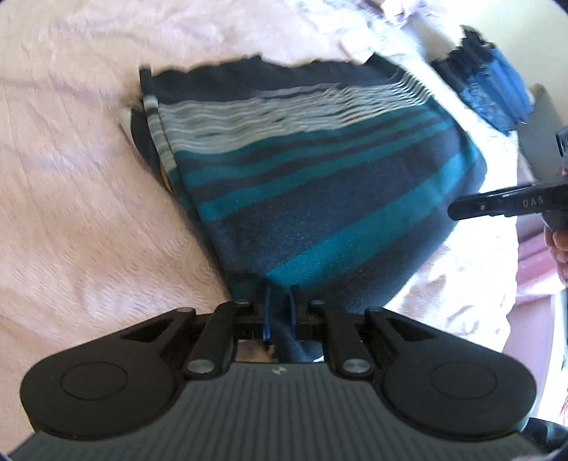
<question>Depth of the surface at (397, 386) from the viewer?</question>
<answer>52 millimeters</answer>
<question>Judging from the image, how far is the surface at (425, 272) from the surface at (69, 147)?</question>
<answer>306 millimeters</answer>
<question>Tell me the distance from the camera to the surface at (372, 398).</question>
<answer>50 millimeters</answer>
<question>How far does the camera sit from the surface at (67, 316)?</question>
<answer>99 millimeters</answer>
